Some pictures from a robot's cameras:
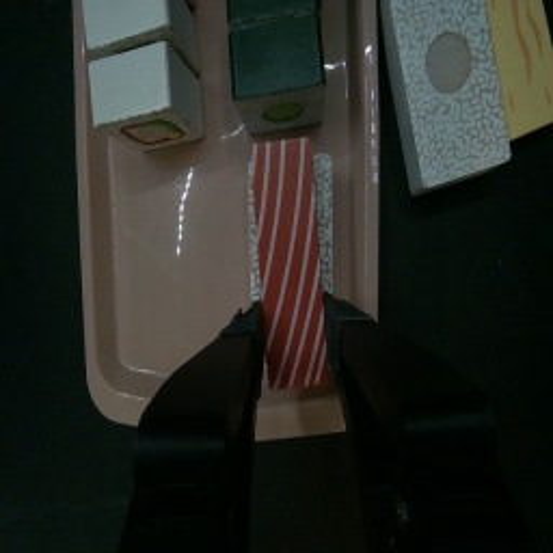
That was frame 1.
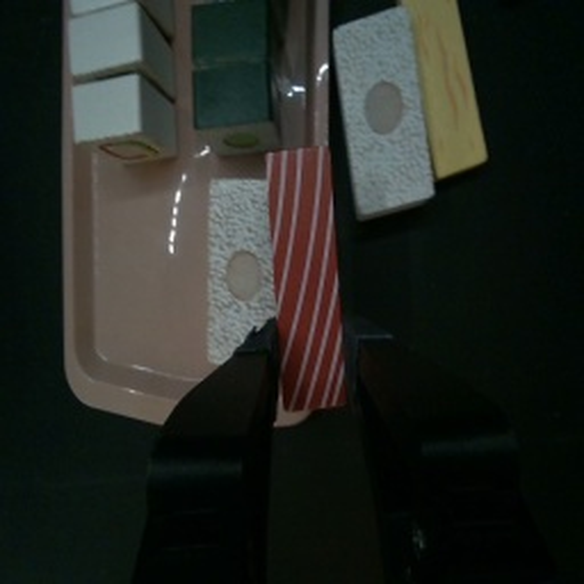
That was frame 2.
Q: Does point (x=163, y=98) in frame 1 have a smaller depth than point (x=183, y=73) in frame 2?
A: Yes.
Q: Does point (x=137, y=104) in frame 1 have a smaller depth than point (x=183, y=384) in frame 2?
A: Yes.
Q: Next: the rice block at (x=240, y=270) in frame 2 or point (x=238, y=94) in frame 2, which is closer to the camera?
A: Point (x=238, y=94) in frame 2.
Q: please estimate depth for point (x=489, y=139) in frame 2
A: ~19.6 cm.
